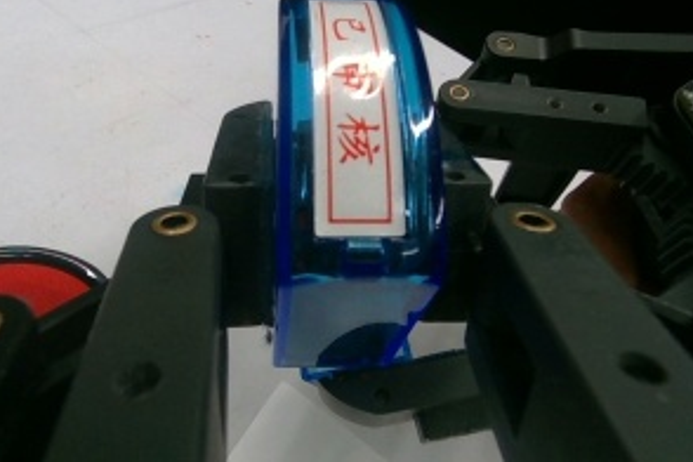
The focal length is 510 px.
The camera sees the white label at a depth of 3 in.
